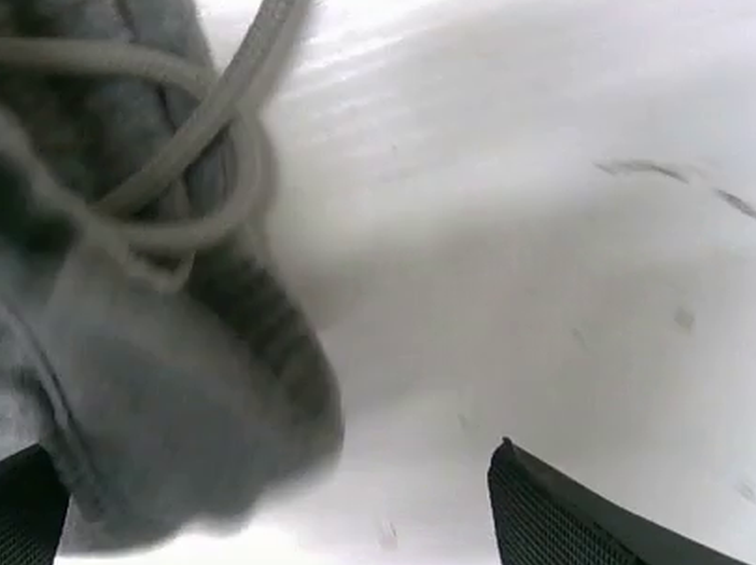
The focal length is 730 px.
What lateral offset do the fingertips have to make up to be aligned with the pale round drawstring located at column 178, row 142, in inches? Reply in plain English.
The lateral shift required before the jaws line up with the pale round drawstring located at column 178, row 142 is 0.8 inches left.
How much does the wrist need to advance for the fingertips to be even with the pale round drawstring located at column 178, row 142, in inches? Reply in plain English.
Along where the gripper points, the separation between its tips and the pale round drawstring located at column 178, row 142 is 1.8 inches.
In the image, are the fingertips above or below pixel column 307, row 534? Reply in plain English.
In the image, the fingertips are above pixel column 307, row 534.
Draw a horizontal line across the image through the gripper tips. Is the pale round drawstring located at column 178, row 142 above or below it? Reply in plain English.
In the image, the pale round drawstring located at column 178, row 142 is above the gripper tips.
